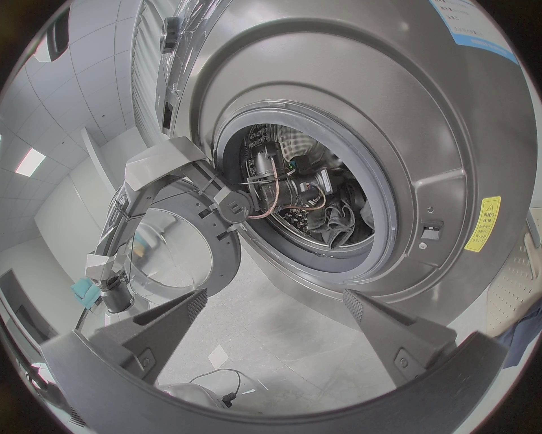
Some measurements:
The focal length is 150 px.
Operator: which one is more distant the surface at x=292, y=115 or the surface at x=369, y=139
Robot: The surface at x=292, y=115.
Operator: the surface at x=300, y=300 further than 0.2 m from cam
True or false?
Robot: True.
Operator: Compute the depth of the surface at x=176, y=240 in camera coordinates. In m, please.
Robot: 0.355 m.
